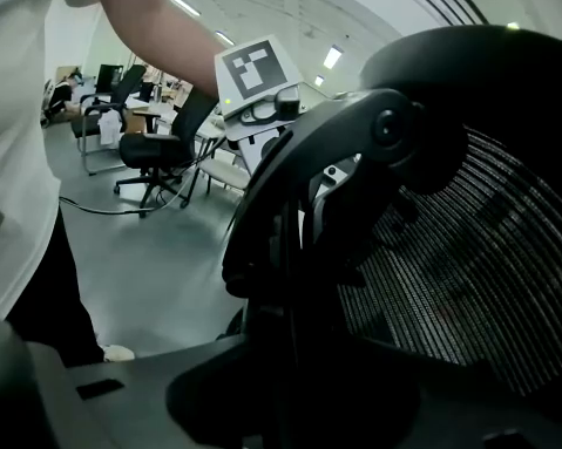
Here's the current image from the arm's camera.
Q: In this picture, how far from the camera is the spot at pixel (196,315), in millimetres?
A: I'd say 934 millimetres.
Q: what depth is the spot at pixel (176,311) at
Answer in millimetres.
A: I'd say 900 millimetres.
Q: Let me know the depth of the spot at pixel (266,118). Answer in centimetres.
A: Close to 19.4 centimetres.
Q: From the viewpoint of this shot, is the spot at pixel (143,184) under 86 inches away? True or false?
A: True.
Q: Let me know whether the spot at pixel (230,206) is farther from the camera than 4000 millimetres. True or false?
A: False.
